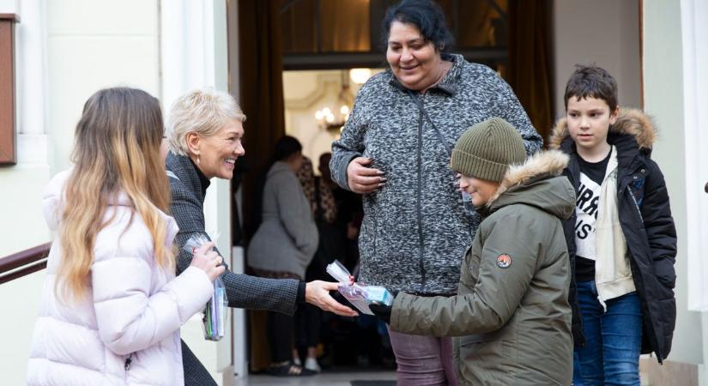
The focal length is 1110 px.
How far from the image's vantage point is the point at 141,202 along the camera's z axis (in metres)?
2.90

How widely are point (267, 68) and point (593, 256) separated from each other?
548 cm

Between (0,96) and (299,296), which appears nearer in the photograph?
(299,296)

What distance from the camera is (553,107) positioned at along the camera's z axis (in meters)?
8.87

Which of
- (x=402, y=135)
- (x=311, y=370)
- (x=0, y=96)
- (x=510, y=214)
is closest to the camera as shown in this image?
(x=510, y=214)

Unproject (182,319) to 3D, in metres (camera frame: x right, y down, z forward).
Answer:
(-0.46, 0.34, 2.94)

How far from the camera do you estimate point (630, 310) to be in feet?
14.5

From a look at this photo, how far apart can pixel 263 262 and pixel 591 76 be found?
4.29 meters

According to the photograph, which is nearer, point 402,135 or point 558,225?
point 558,225

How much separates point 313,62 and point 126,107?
7.21 m

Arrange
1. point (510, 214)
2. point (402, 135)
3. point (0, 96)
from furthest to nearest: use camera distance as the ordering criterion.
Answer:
point (0, 96) → point (402, 135) → point (510, 214)

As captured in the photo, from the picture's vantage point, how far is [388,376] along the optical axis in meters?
8.31

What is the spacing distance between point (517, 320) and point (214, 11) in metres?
3.29

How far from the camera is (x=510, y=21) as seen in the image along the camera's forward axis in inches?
371

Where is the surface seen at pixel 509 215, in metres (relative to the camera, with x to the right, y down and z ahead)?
(0.47, 0.07, 3.33)

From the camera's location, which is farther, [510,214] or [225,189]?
[225,189]

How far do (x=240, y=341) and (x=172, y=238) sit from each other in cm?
513

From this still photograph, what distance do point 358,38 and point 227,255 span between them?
3958mm

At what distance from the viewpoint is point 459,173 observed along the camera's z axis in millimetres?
3586

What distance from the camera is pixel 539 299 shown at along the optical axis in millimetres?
3307

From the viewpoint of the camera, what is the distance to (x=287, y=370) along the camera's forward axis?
845 cm

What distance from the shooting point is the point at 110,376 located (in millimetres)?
2848

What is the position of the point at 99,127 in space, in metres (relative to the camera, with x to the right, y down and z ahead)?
(-0.68, -0.18, 2.96)
